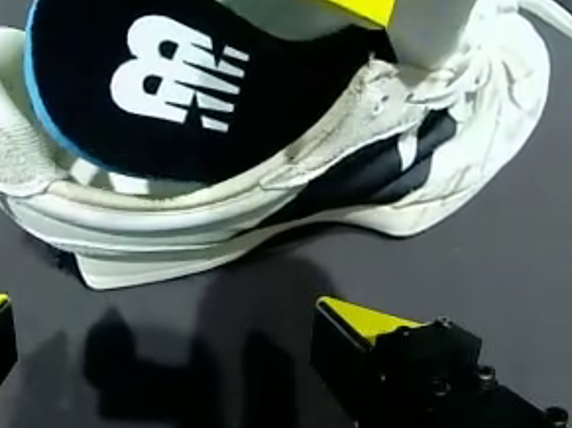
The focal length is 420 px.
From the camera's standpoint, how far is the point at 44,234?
12.4 centimetres

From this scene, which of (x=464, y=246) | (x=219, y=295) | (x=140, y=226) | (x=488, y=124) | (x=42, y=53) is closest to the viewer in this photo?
(x=42, y=53)

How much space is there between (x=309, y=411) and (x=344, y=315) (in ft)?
0.343

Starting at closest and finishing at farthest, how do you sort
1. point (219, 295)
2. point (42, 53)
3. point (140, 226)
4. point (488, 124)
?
point (42, 53) < point (140, 226) < point (488, 124) < point (219, 295)

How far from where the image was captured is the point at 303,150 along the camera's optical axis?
0.114 meters

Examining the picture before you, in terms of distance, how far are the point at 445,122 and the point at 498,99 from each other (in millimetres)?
39

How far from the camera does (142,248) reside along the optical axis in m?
0.138

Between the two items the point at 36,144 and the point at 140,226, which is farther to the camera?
the point at 140,226

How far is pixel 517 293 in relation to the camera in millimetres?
214

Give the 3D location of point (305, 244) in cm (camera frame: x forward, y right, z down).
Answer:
(20.5, 1.0, 1.5)

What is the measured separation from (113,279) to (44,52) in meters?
0.123

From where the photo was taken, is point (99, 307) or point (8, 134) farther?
point (99, 307)

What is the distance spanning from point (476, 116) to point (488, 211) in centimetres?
7.8

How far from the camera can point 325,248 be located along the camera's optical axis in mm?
206

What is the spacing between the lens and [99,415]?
16.9 centimetres

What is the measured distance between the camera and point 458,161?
6.79 inches

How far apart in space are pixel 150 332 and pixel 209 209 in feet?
0.319

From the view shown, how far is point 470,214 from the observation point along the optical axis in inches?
8.73

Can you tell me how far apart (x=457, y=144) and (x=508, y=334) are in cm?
11.8

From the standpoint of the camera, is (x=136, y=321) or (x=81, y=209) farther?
(x=136, y=321)

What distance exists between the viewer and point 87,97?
8.3 cm

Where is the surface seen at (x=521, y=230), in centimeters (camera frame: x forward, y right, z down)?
(22.5, 14.6, 1.5)

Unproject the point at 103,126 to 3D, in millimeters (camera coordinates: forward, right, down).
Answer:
(87, -42, -20)
